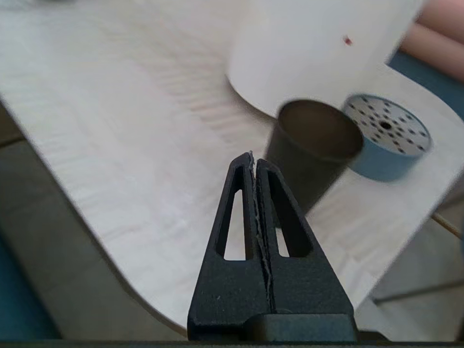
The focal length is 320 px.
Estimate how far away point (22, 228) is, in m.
1.14
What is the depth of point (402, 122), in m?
0.44
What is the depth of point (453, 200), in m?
1.39
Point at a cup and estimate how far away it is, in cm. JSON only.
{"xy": [302, 156], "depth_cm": 25.3}
